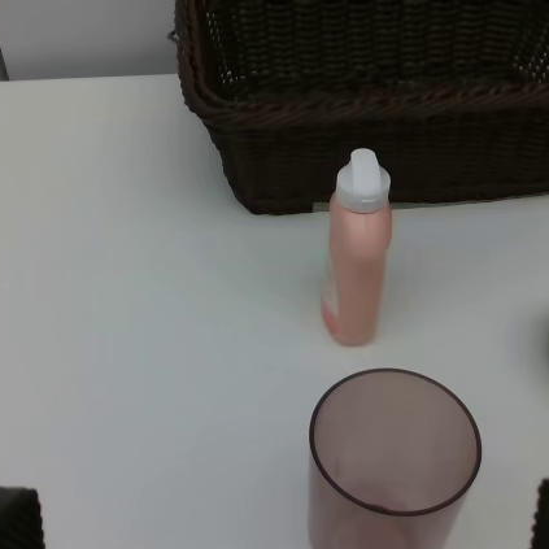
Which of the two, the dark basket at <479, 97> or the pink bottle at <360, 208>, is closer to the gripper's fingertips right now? pink bottle
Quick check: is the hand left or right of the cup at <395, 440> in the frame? left
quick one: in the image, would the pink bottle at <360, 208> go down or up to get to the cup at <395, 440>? down
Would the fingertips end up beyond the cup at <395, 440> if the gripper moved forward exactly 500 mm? Yes
